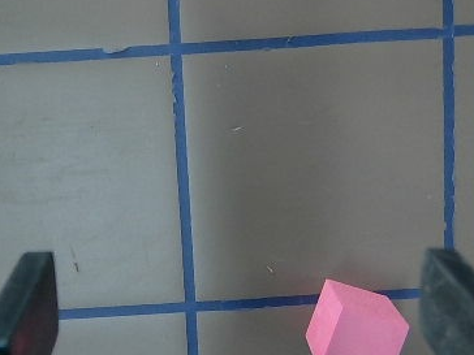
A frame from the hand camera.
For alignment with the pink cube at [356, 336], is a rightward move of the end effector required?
Yes
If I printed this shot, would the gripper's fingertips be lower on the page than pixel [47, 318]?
No
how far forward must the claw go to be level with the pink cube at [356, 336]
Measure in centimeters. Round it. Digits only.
30
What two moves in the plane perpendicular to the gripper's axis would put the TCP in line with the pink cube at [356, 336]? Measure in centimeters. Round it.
right 11; down 21
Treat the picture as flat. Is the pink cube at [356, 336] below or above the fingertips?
Below
